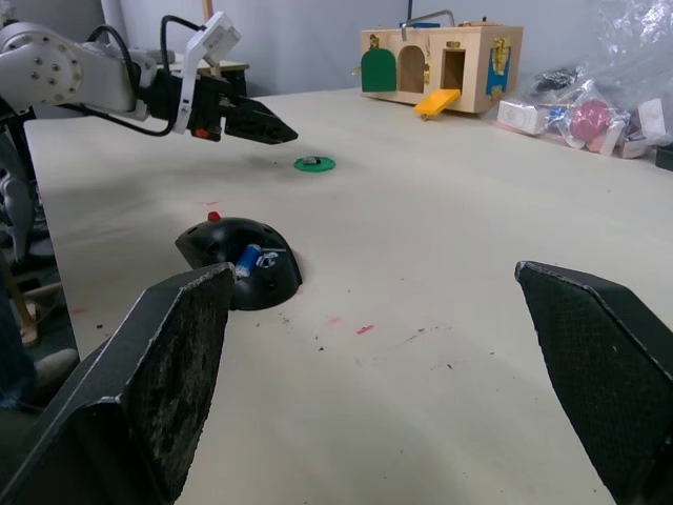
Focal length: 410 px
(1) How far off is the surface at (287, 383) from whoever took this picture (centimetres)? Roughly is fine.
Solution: I'd say 19 centimetres.
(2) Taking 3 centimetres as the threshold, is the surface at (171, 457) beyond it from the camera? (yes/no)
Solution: yes
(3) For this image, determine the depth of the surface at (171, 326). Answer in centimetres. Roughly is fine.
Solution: It's 7 centimetres away.
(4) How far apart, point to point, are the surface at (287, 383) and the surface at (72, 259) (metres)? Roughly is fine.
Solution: Estimated: 0.21 metres.
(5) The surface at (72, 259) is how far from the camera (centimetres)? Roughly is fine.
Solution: 30 centimetres.
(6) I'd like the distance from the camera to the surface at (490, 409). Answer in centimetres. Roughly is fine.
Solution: About 18 centimetres.
